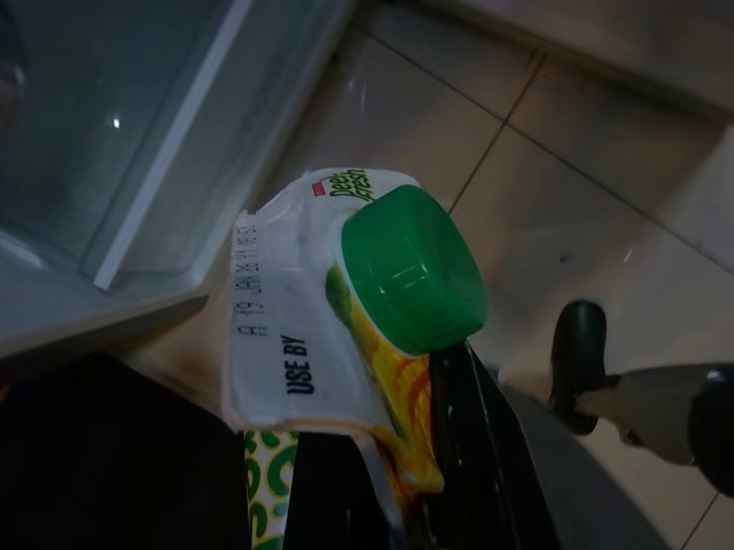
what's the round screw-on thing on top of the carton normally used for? sealing the carton closed
Nearer to camera: the surface at (371, 283), or the surface at (547, 351)? Return JSON. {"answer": "surface at (371, 283)"}
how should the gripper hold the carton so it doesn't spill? gently and upright, without squeezing hard
From where the camera stands, is the green-capped juice carton @ (368, 331) or the surface at (531, 154) closer? Return JSON. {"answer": "green-capped juice carton @ (368, 331)"}
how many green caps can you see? one
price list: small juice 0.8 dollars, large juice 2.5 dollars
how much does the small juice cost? 0.8 dollars
What distance is the surface at (365, 461) from the camera at, in centimeters? Return JSON. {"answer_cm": 6.5}
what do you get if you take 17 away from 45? 28
